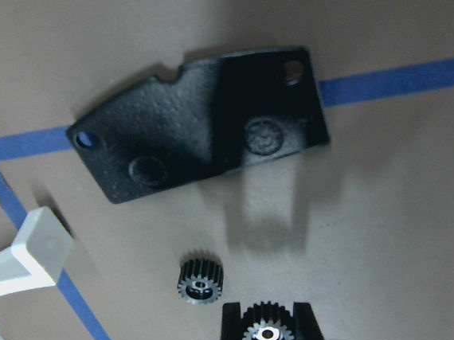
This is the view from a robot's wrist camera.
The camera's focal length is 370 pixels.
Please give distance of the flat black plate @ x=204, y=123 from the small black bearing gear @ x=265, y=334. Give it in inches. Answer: ~3 inches
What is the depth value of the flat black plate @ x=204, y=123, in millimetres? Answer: Roughly 126 millimetres from the viewpoint.
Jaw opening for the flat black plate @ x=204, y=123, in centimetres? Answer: Just about 4 centimetres.
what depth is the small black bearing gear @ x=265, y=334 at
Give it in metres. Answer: Looks like 0.13 metres.
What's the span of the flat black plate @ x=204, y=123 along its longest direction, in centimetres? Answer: Best guess, 9 centimetres.
